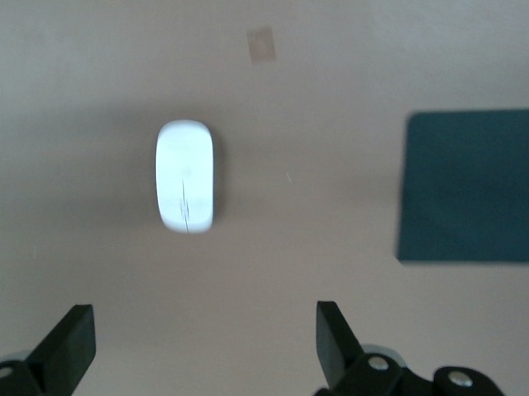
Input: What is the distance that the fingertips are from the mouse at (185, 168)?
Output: The mouse at (185, 168) lies roughly 226 mm from the fingertips.
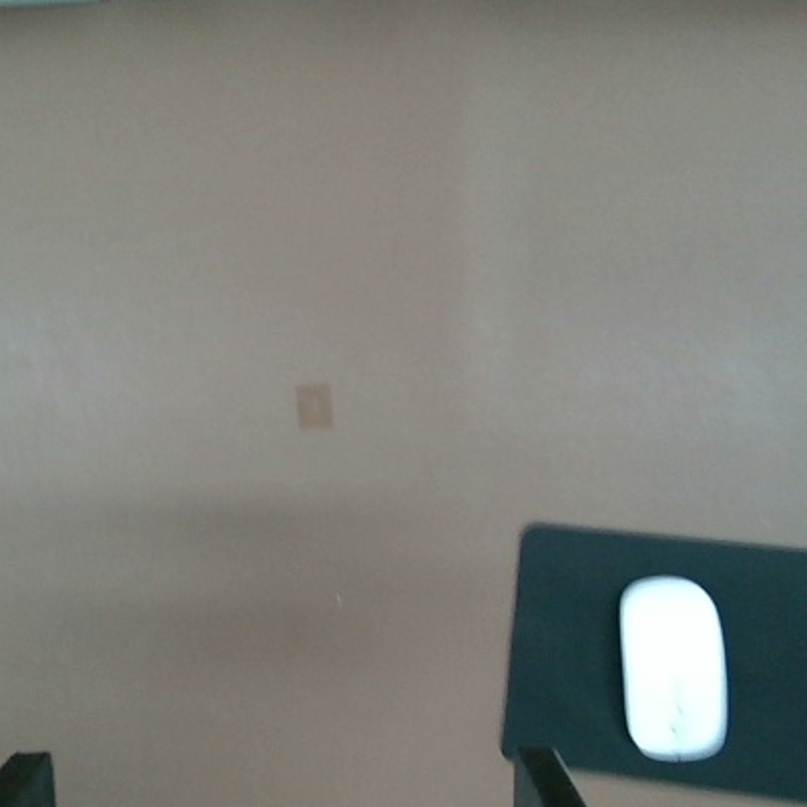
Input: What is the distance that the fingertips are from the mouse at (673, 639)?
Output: The mouse at (673, 639) lies roughly 401 mm from the fingertips.
